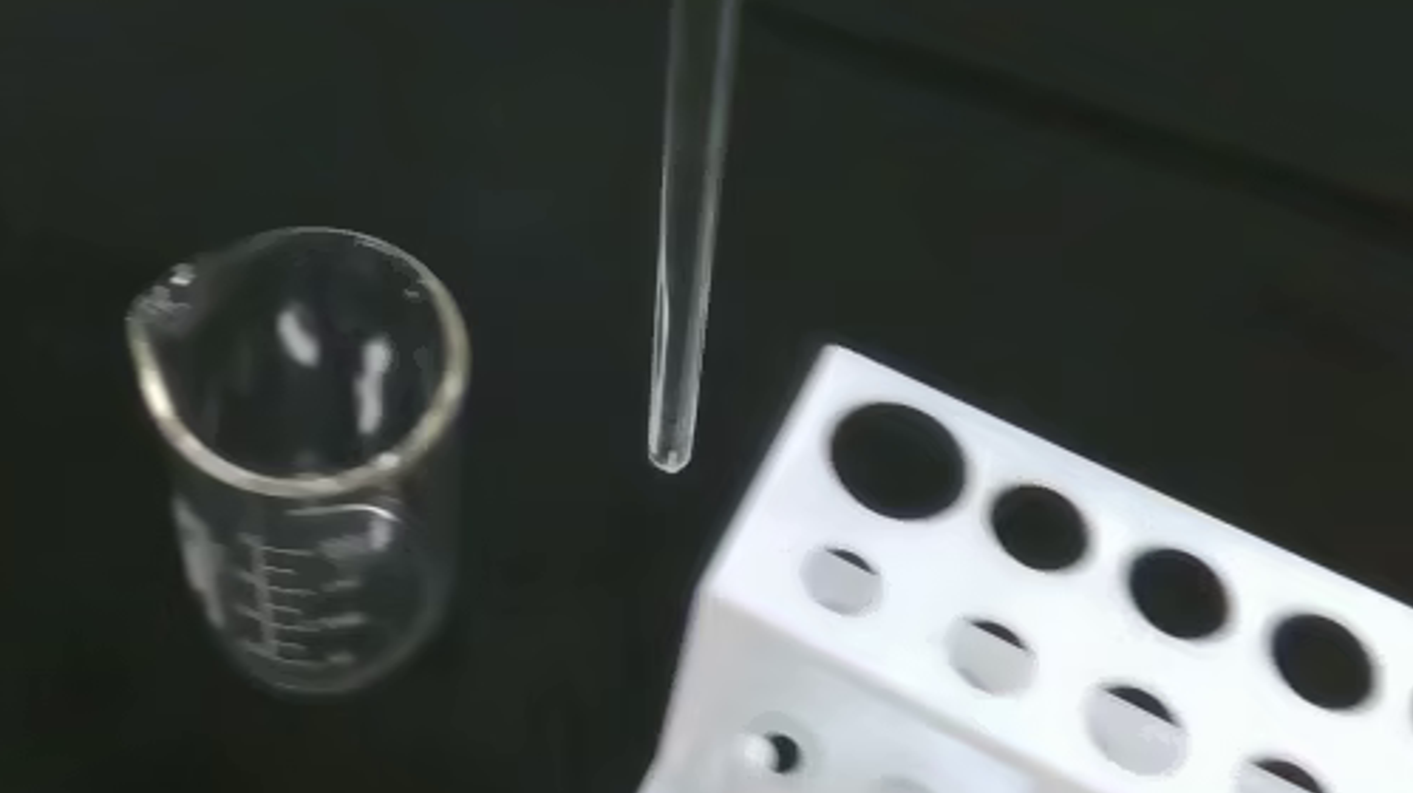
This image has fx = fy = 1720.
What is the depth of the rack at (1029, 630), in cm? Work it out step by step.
Real size ≈ 13.5 cm
Opposite edges: (700, 584), (1363, 584)
Apparent size = 1363 - 700 = 663 px
Distance = focal length × real size / apparent size = 1720 × 13.5 / 663 = 35.0 cm
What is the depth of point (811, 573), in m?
0.351
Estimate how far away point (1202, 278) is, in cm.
52.2
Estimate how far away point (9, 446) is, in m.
0.458
